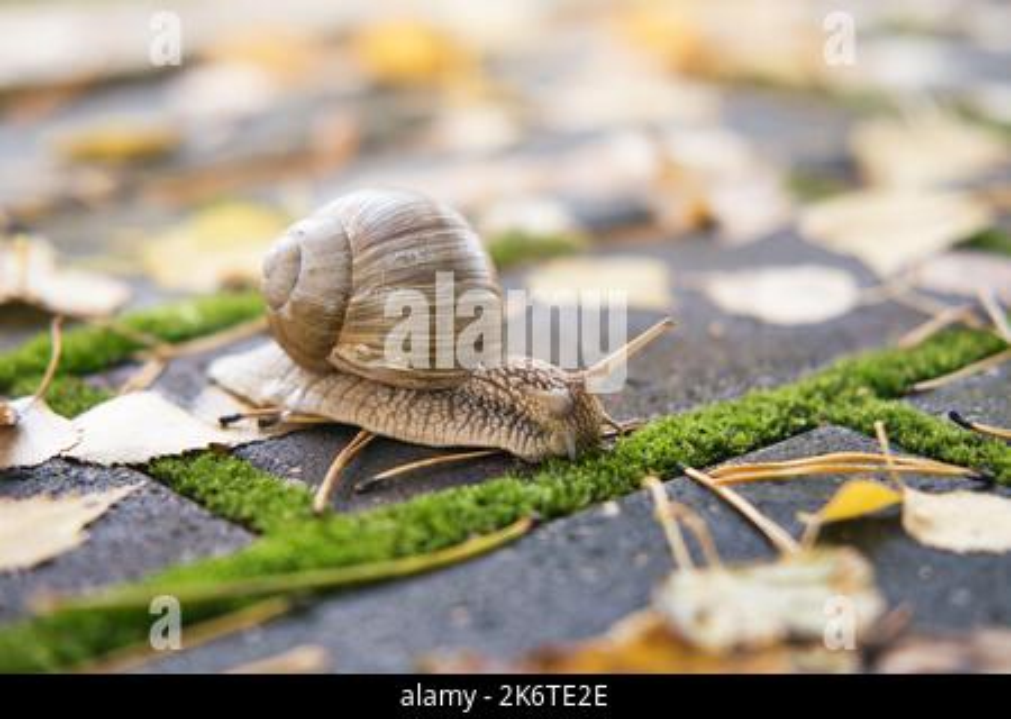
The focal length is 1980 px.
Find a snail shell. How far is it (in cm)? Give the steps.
Pixel: (362, 281)
Edge pixels: (263, 293), (495, 277)
Apparent span = √((495 − 263)² + (293 − 277)²) = 233 px
Actual span ≈ 3.8 cm
Distance from the camera = focal length × actual span / apparent span = 1980 × 3.8 / 233 = 32.3 cm
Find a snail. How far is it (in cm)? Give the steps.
Pixel: (358, 344)
Edge pixels: (263, 272), (618, 430)
Apparent span = √((618 − 263)² + (430 − 272)²) = 389 px
Actual span ≈ 6.2 cm
Distance from the camera = focal length × actual span / apparent span = 1980 × 6.2 / 389 = 31.6 cm
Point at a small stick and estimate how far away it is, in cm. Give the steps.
Pixel: (299, 576)
Edge pixels: (34, 607), (533, 522)
Apparent span = √((533 − 34)² + (607 − 522)²) = 506 px
Actual span ≈ 7.0 cm
Distance from the camera = focal length × actual span / apparent span = 1980 × 7.0 / 506 = 27.4 cm
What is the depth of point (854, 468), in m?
0.299
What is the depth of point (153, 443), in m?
0.310
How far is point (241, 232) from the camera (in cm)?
43.2
